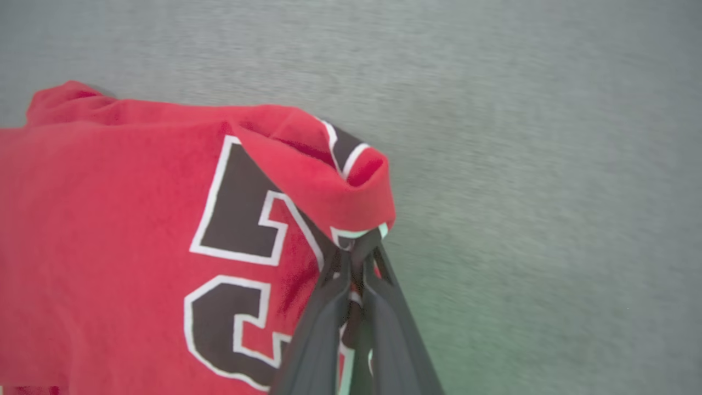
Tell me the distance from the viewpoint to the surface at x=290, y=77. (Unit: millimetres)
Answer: 160 millimetres
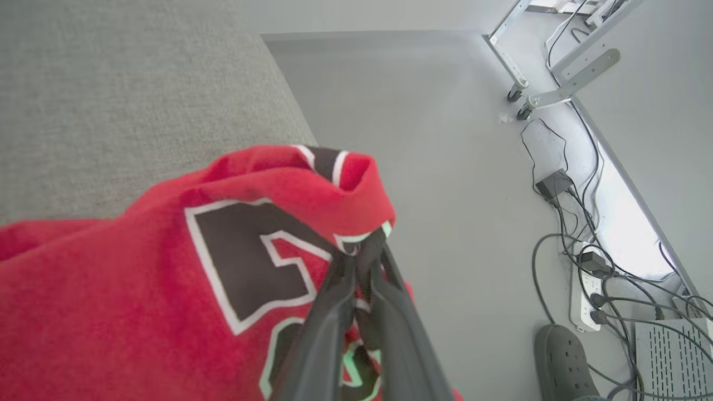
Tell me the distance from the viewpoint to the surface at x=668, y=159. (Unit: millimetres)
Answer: 599 millimetres
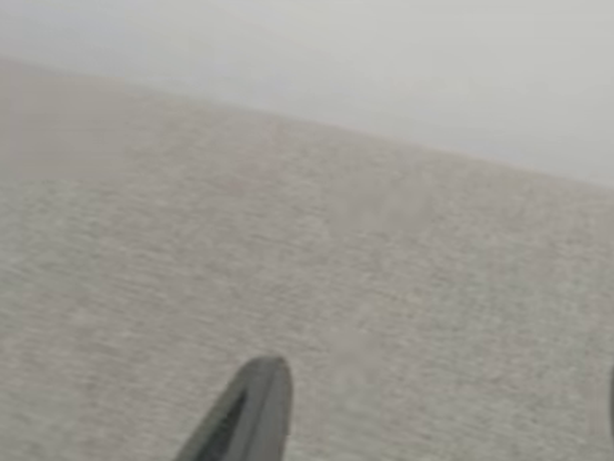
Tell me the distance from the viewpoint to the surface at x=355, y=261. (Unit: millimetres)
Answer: 287 millimetres
